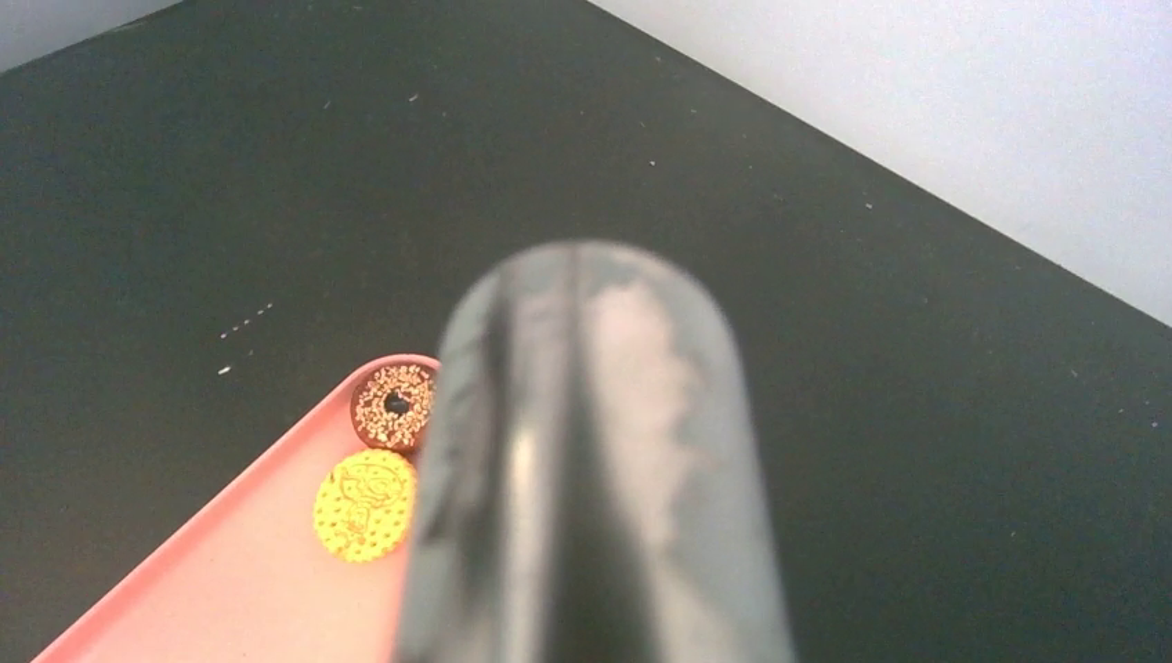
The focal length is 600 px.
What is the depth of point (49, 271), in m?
0.313
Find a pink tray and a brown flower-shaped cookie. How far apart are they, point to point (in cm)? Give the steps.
Pink tray: pixel (242, 594), depth ≈ 24.2 cm
Brown flower-shaped cookie: pixel (393, 399), depth ≈ 27.9 cm
Offset across the image ≈ 9.1 cm
Depth offset = 27.9 - 24.2 = 3.7 cm
Total distance = sqrt(offset across the image^2 + depth offset^2) = sqrt(9.1^2 + 3.7^2) = 9.8 cm
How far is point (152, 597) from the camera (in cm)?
23.8
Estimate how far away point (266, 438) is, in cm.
28.0
